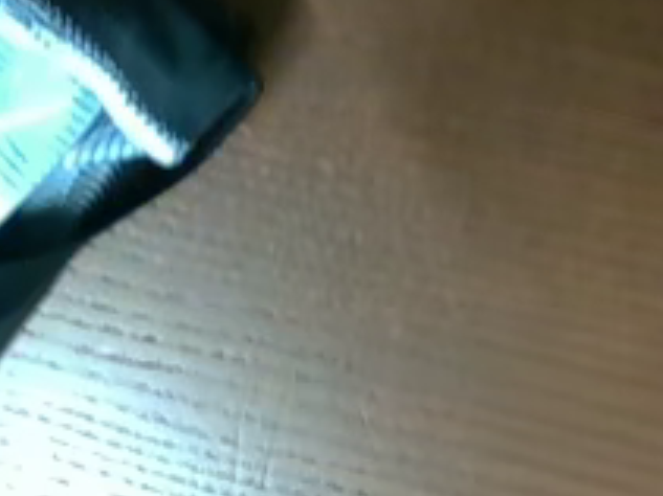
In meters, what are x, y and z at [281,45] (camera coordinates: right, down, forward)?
(-0.010, -0.039, 0.199)

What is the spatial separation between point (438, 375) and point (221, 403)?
0.146 feet

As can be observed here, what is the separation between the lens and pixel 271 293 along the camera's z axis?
0.206 m

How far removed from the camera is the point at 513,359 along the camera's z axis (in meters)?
0.207

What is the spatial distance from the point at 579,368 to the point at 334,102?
72 mm

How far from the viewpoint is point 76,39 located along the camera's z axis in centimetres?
17.1

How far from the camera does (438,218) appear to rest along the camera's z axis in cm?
20.4

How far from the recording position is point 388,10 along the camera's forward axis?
7.81 inches

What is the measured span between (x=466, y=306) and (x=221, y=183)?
5.5cm

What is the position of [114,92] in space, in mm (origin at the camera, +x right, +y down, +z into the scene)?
(-38, -27, 174)

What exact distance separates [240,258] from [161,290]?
1.7cm

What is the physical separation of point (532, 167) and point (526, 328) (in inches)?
1.26

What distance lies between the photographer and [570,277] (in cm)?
20.5

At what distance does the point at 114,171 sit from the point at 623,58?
0.326ft

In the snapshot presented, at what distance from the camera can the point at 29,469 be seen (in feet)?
0.693

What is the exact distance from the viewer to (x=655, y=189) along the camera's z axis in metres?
0.203

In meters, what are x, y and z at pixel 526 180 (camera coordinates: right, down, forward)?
(0.038, -0.013, 0.202)

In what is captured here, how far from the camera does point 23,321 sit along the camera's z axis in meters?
0.207
